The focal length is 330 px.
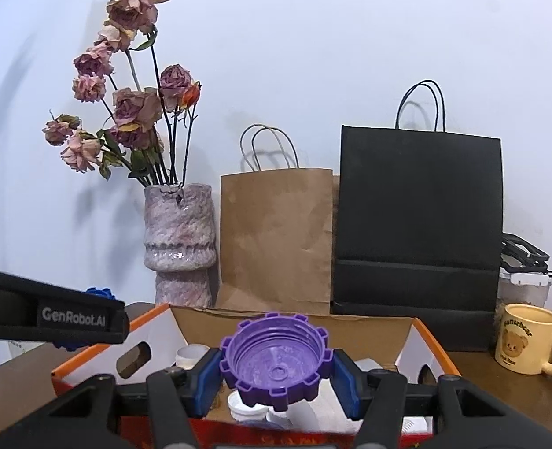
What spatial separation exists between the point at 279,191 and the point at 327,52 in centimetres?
29.8

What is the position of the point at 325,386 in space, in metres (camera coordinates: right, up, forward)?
(0.040, -0.128, 0.236)

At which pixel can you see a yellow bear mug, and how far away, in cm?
(531, 339), 31.5 cm

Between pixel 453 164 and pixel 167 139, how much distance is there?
50.0 cm

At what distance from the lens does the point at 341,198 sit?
0.47m

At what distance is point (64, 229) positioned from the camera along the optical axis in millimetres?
767

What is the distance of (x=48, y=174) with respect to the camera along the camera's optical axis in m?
0.78

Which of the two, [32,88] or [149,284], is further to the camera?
[32,88]

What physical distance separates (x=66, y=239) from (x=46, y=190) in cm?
17.6

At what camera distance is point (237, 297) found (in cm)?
56.2

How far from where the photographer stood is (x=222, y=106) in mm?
628

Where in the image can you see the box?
[99,348]

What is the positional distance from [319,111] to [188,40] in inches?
13.93

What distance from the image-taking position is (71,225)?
75.8 centimetres

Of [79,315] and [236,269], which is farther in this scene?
[236,269]

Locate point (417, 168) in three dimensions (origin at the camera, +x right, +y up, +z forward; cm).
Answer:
(20.3, 8.6, 44.2)

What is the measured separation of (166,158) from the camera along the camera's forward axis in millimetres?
602

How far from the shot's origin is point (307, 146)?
1.932 ft

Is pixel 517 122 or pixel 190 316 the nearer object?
pixel 190 316
